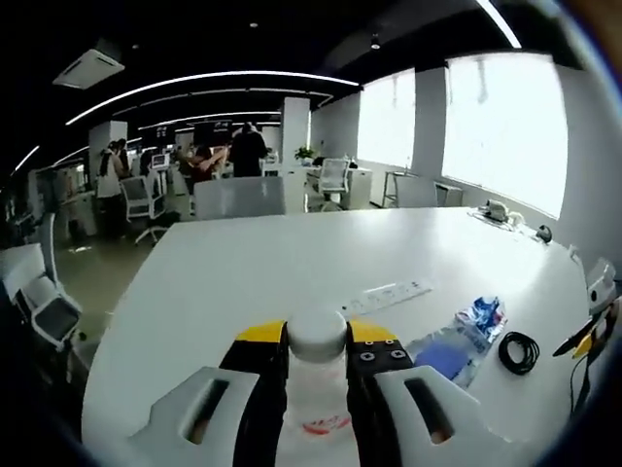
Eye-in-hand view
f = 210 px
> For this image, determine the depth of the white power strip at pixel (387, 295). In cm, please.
41.3 cm
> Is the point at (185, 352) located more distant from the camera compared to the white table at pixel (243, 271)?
no
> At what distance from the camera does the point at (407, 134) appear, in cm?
287.2 cm
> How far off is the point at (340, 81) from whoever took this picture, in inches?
135.3 in
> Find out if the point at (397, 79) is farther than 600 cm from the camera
no
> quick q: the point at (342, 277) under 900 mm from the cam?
yes
